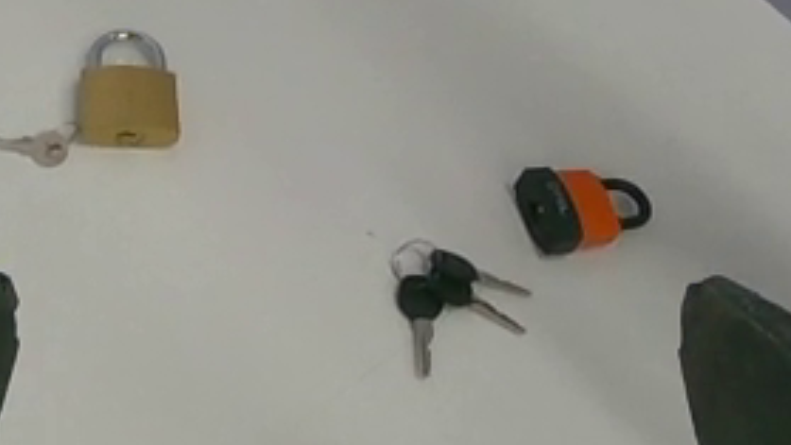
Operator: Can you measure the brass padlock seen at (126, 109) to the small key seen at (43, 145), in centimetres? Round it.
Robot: 4 centimetres
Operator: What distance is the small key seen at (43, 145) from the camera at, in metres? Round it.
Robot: 0.53 metres
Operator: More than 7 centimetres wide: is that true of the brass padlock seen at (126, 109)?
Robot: no
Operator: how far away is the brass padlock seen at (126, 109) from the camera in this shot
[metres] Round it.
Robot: 0.54 metres
